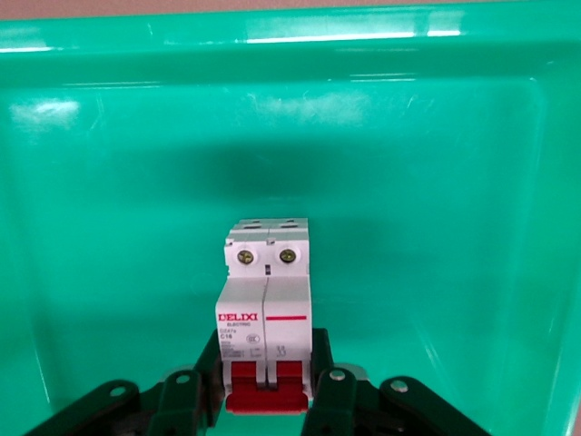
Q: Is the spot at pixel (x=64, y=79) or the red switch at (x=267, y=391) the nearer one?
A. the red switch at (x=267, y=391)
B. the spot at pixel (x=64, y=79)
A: A. the red switch at (x=267, y=391)
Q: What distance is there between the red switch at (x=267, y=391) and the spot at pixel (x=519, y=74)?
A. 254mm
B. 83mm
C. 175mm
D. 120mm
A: C. 175mm
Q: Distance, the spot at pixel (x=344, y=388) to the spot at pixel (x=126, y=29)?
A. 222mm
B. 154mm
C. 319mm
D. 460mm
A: B. 154mm
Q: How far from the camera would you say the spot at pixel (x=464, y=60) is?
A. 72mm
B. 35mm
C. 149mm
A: C. 149mm
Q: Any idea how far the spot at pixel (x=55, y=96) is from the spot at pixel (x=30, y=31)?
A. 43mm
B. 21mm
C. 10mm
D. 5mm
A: A. 43mm
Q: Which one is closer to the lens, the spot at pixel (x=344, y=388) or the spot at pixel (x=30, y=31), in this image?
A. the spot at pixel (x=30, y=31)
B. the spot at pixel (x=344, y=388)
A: B. the spot at pixel (x=344, y=388)
